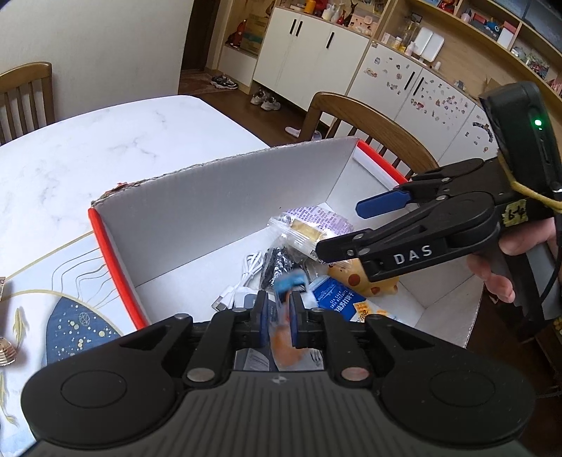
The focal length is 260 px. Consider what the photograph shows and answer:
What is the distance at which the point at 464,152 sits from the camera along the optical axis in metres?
1.292

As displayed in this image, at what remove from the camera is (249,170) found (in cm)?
20.8

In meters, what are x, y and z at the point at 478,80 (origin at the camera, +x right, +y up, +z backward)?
(1.397, 1.070, -1.188)

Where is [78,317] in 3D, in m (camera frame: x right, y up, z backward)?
(-0.175, -0.073, -0.171)

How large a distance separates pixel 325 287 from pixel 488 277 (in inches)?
5.57

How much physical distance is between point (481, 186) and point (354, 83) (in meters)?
1.871

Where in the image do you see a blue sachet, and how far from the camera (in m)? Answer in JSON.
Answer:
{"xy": [337, 299], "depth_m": 0.219}

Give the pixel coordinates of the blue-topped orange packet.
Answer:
(286, 292)

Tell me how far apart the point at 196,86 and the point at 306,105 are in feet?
3.745

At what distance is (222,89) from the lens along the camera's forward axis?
2309 millimetres

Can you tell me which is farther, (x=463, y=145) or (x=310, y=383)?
(x=463, y=145)

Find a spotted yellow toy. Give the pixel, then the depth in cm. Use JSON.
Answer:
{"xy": [355, 281], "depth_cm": 23.9}

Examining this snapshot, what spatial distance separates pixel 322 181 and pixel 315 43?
77.66 inches

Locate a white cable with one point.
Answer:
[246, 271]

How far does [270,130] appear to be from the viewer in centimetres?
203.7

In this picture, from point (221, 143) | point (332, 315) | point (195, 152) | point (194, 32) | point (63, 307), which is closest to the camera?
point (332, 315)

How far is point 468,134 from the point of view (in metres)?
1.227

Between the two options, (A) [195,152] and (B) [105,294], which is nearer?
(B) [105,294]

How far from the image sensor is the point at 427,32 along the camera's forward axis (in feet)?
4.115

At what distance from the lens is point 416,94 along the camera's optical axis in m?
1.355

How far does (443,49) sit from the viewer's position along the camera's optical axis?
1.260 m
